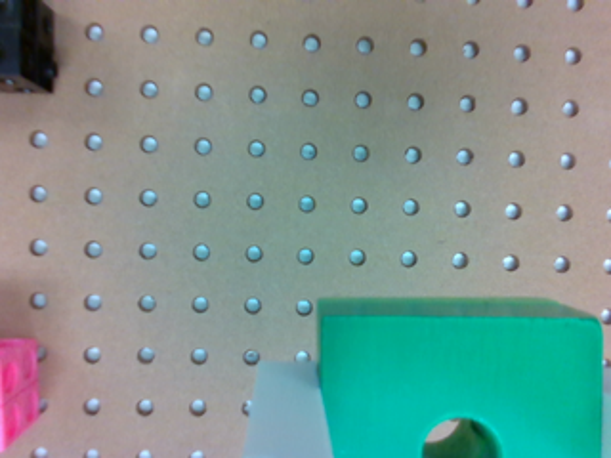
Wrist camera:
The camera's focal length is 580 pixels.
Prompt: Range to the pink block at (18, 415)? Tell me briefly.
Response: 10.3 inches or so.

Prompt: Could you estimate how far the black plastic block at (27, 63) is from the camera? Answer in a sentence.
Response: That's 9.7 inches.

